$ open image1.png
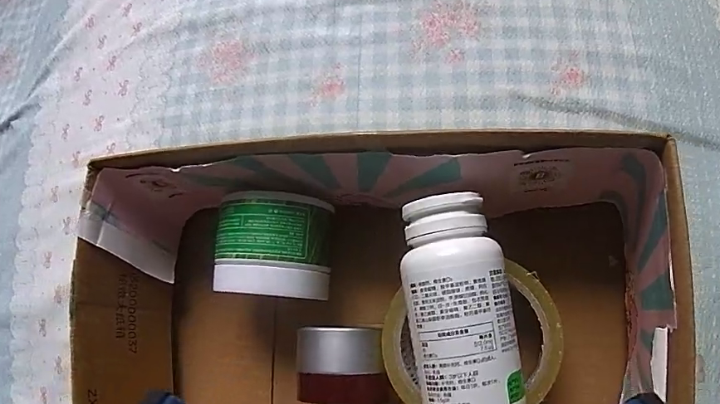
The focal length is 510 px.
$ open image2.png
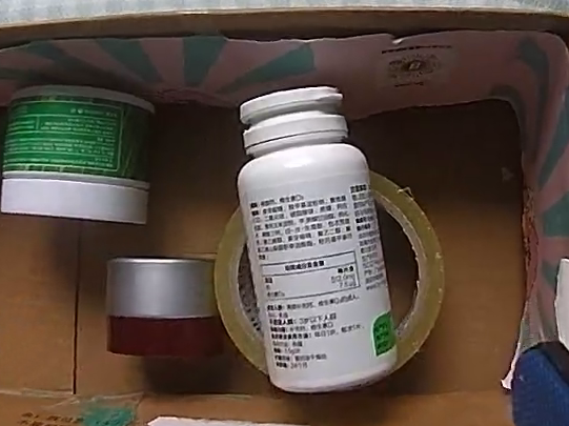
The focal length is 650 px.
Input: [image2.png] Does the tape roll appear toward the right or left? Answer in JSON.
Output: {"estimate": "right"}
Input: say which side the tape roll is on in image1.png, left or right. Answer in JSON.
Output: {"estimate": "right"}
